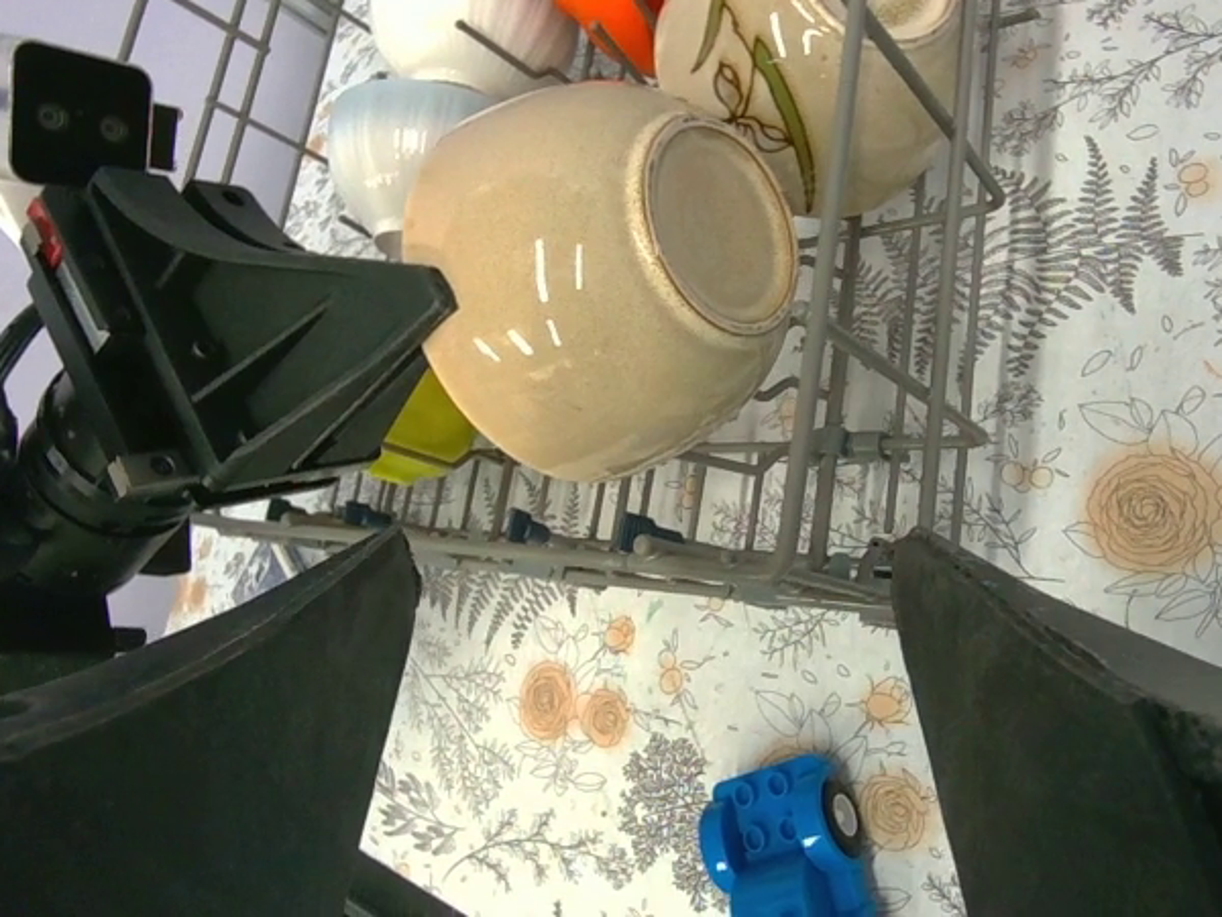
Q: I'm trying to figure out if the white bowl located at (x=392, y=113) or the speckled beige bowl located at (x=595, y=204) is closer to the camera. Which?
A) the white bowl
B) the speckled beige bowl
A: B)
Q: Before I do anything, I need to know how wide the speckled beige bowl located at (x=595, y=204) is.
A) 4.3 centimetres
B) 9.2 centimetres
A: B)
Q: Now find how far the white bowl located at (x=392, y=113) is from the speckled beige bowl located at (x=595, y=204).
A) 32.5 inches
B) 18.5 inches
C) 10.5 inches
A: C)
